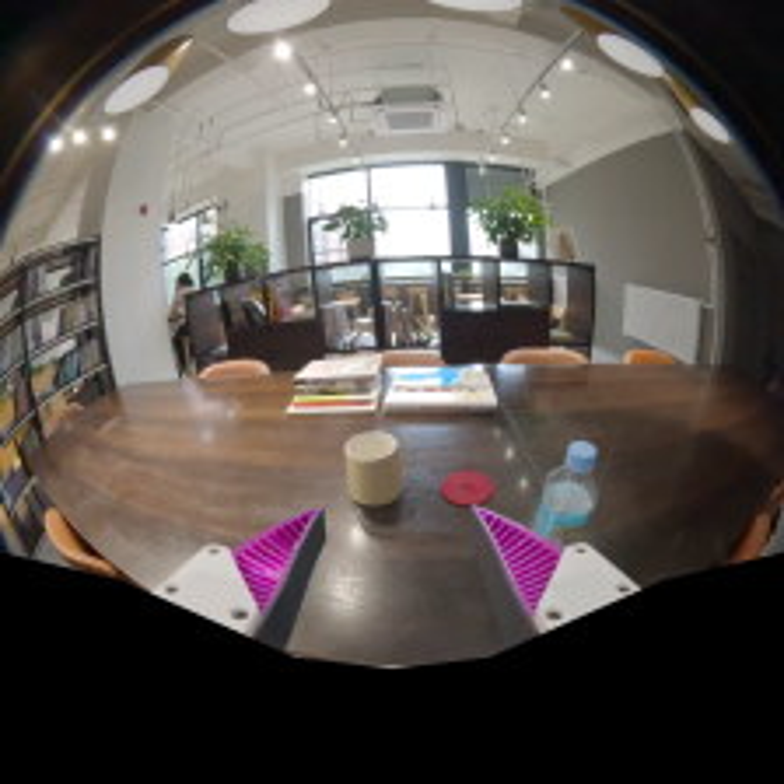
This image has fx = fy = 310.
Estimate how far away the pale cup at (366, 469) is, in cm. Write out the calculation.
Actual size ~ 7.7 cm
Edge pixels: (348, 469), (400, 469)
Size in the image = 400 - 348 = 52 px
Distance from the camera = focal length * actual size / size in the image = 310 * 7.7 / 52 = 45.9 cm
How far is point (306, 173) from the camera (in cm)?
506.8
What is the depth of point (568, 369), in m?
0.982
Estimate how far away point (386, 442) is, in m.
0.467
